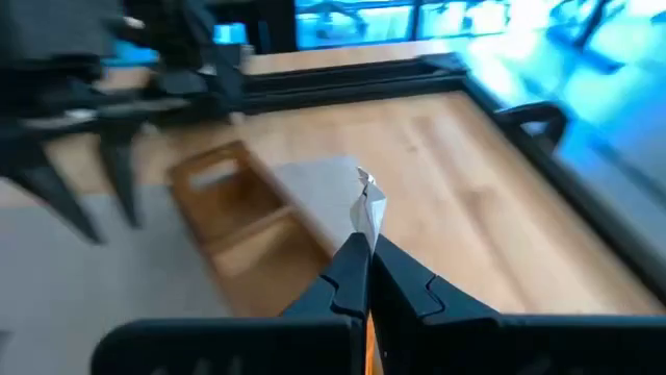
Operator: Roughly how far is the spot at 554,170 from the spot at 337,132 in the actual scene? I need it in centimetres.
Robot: 23.9 centimetres
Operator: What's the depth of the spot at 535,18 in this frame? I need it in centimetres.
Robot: 318.4 centimetres
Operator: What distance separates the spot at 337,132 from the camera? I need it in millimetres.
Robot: 417 millimetres
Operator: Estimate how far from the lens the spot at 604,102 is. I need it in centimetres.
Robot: 216.9 centimetres
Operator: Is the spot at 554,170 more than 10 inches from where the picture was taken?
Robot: yes
